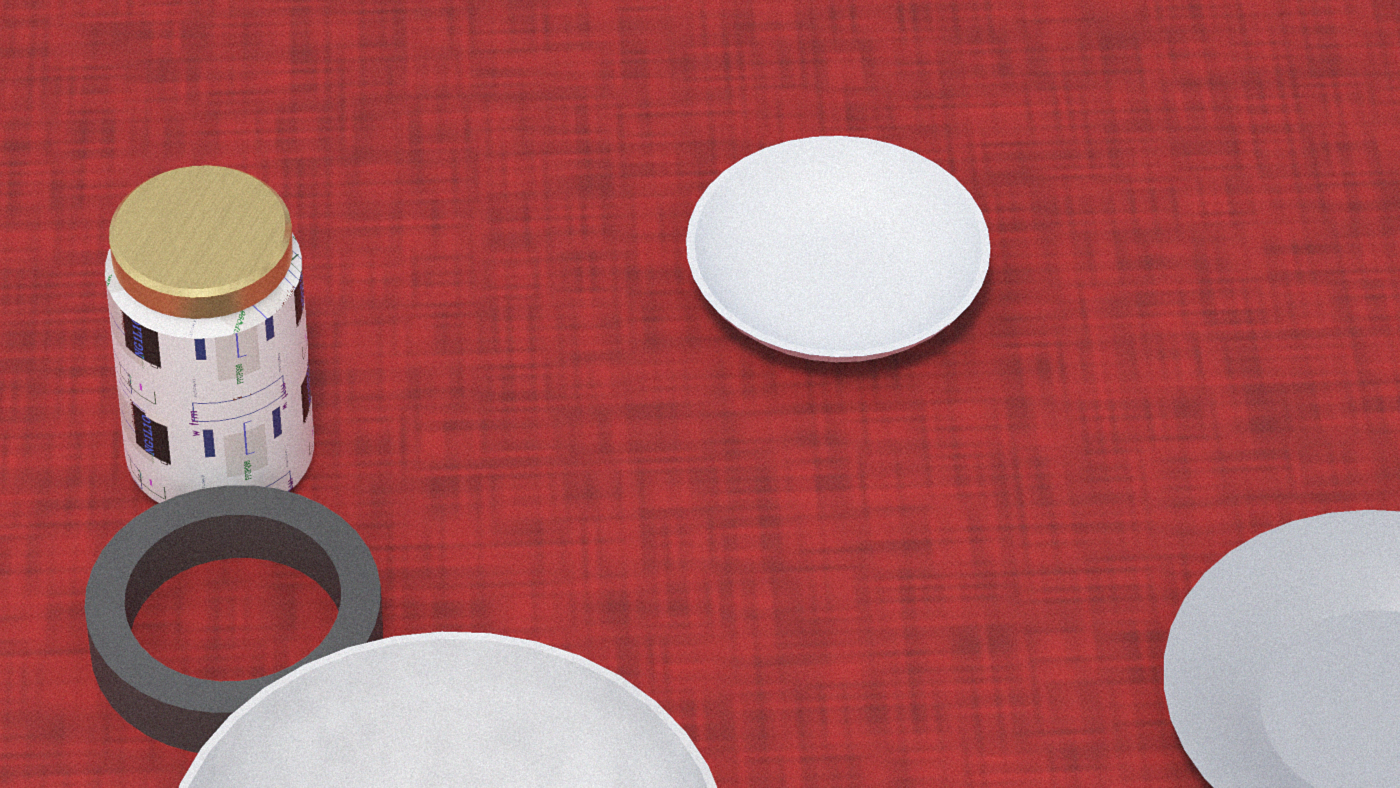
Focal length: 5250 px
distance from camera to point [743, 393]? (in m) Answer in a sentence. The range from the camera to point [743, 393] is 1.94 meters.
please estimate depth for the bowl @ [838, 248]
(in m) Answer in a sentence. The bowl @ [838, 248] lies at roughly 1.98 meters from the camera.
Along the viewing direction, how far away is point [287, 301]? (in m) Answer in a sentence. In camera coordinates, point [287, 301] has a depth of 1.83 meters.
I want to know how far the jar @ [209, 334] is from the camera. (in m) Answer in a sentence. The depth of the jar @ [209, 334] is 1.82 meters.
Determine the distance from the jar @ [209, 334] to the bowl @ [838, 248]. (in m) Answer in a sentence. Measured point to point, the jar @ [209, 334] and the bowl @ [838, 248] are 0.28 meters apart.
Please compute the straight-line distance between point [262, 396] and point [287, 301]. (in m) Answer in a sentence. The distance from point [262, 396] to point [287, 301] is 0.04 meters.
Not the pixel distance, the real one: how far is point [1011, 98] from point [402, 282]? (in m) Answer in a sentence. The distance of point [1011, 98] from point [402, 282] is about 0.25 meters.
